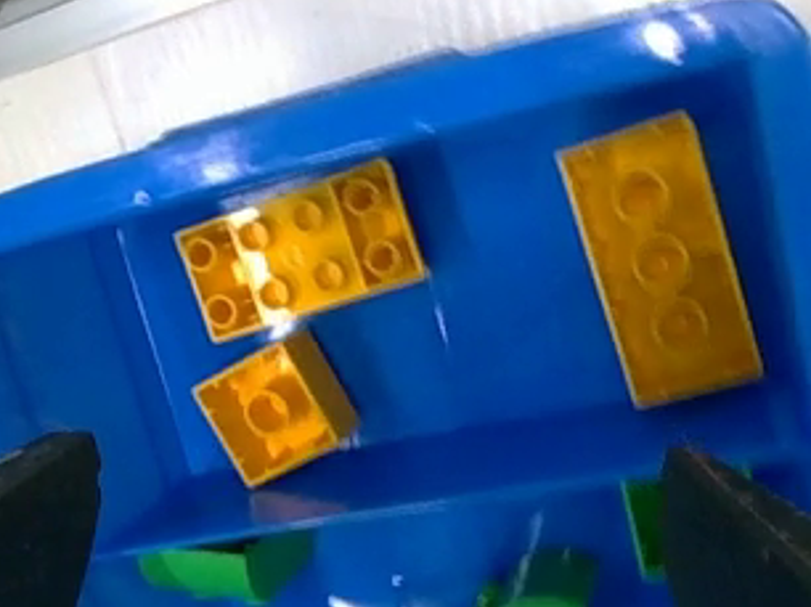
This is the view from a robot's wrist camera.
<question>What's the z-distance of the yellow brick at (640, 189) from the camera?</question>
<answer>24.6 cm</answer>
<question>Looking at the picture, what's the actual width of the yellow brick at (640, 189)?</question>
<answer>3.1 cm</answer>
